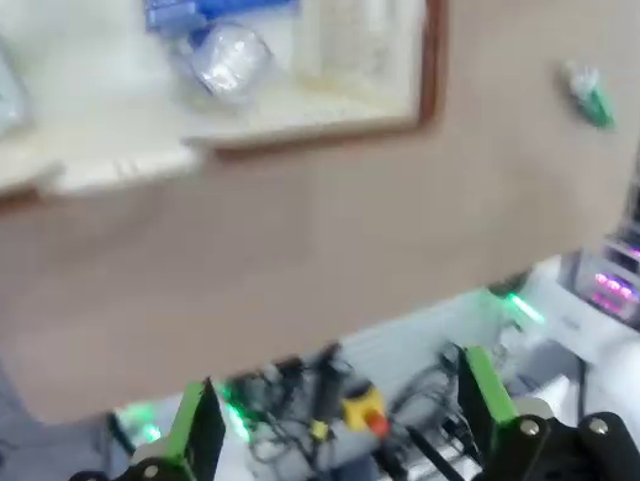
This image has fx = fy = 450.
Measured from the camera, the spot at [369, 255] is 0.613 meters away.
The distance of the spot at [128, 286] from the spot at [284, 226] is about 0.188 meters.
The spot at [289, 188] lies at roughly 0.499 meters from the camera.
